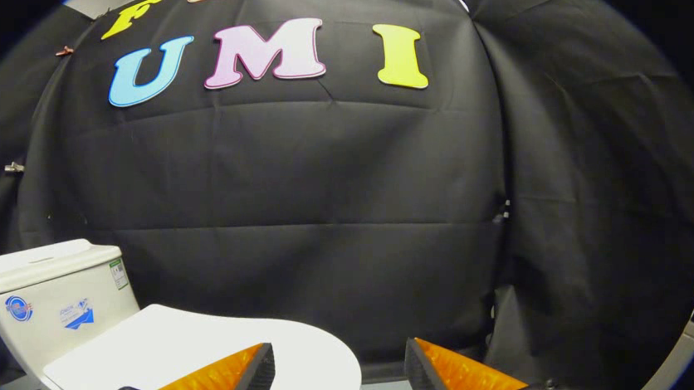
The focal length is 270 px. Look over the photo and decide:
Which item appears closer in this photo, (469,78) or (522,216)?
(522,216)

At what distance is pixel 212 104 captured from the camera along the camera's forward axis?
688 millimetres

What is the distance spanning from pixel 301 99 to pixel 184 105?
355mm

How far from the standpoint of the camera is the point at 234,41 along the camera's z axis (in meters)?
0.706

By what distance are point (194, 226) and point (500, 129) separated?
39.07 inches

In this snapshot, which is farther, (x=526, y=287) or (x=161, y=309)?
(x=526, y=287)

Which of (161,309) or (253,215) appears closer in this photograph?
(161,309)

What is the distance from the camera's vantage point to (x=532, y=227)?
0.664 metres

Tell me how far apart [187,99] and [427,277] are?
946 millimetres

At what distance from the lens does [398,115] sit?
75.9 cm

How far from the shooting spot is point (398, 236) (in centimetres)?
73.2

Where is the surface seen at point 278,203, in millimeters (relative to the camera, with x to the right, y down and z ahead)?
(-178, 23, 696)

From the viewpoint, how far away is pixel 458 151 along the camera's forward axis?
30.35 inches

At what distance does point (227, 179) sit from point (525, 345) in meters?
1.055

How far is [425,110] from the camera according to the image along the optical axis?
30.36 inches

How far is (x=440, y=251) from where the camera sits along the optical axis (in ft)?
2.459

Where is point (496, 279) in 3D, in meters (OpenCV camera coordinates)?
(0.516, 0.308, 0.785)

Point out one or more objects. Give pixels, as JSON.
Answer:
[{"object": "flat white lid", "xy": [167, 348]}]
